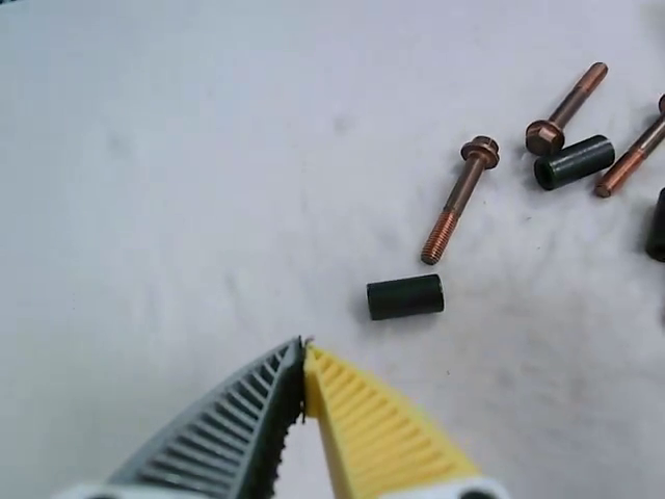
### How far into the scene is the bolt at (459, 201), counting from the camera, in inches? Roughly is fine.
9 inches.

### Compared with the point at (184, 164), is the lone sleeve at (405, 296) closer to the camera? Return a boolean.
True

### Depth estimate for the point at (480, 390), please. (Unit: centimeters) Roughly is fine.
20 centimeters.

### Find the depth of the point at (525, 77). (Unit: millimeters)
274 millimeters.

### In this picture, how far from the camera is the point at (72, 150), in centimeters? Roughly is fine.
31 centimeters.

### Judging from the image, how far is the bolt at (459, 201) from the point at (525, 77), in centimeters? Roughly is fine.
10 centimeters.

